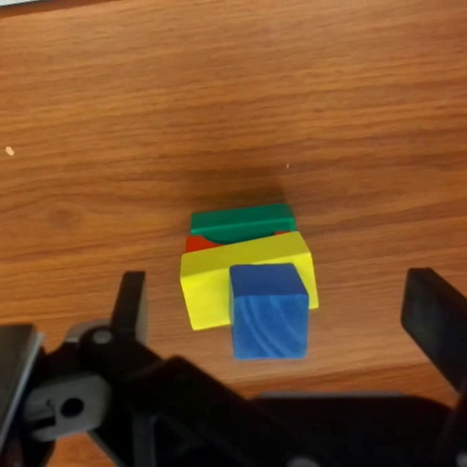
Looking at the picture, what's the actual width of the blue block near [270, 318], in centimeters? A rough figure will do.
3 cm.
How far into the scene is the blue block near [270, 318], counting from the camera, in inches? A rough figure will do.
7 in.
